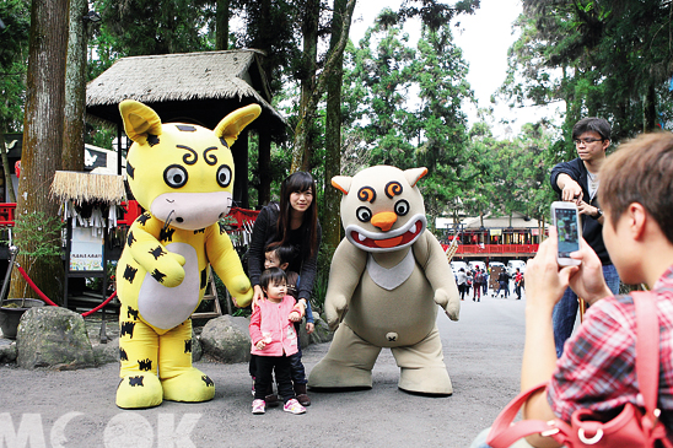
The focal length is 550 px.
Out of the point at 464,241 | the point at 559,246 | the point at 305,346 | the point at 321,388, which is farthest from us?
the point at 464,241

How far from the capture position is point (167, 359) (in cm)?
400

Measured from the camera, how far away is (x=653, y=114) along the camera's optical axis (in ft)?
37.1

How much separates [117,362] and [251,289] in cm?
244

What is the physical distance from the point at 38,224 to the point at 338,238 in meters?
5.42

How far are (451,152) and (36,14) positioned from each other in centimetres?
2113

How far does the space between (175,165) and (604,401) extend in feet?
10.4

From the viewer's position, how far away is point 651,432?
1.05 meters

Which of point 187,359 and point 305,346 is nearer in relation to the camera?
point 187,359

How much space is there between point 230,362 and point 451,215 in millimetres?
38685

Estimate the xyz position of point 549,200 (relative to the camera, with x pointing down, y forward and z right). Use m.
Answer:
(-1.12, 26.36, 10.29)

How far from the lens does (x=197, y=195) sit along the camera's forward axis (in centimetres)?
374

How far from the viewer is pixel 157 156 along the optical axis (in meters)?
3.76

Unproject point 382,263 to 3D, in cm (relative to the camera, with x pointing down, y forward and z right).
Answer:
(31, 425, 36)

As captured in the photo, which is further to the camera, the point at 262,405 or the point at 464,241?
the point at 464,241

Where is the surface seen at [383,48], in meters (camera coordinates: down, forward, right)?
(-8.58, 26.80, 2.31)

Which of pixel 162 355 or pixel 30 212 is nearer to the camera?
pixel 162 355

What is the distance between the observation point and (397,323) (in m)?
4.22

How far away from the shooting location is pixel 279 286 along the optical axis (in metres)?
3.77

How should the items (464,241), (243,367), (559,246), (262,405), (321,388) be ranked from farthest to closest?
1. (464,241)
2. (243,367)
3. (321,388)
4. (262,405)
5. (559,246)

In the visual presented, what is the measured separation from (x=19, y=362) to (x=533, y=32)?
26.5 m

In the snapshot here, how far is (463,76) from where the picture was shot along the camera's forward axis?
2644cm

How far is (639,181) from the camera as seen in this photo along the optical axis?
119cm
